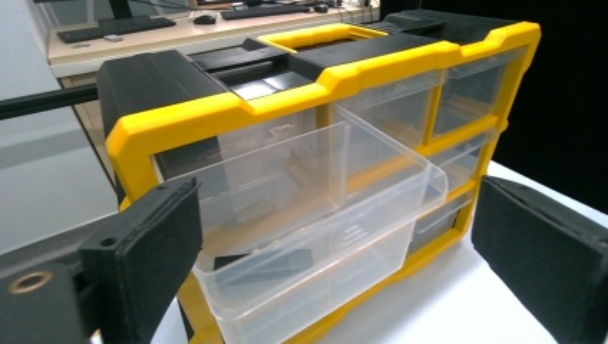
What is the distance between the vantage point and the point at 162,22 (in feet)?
4.507

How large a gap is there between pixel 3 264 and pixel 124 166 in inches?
61.68

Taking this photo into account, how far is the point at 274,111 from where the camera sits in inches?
7.28

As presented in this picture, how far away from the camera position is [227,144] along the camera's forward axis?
0.186 m

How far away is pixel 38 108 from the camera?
2.667 feet

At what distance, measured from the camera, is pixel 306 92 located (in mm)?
197

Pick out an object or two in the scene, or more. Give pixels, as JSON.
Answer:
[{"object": "clear drawer", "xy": [316, 215]}]

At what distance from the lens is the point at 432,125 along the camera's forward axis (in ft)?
0.987

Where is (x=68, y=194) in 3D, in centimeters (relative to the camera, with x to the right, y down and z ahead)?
(-95.6, 8.9, 124.7)

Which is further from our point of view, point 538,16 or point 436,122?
point 538,16

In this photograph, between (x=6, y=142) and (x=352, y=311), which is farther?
(x=6, y=142)

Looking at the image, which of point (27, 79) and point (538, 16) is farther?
point (27, 79)

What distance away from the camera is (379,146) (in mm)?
180

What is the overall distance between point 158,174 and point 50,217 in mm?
1471

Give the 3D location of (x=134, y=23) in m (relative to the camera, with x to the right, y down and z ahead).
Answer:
(-0.751, -0.653, 1.358)

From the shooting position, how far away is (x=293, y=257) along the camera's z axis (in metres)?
0.114

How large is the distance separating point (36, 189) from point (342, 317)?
1.340 metres

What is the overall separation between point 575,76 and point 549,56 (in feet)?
0.300
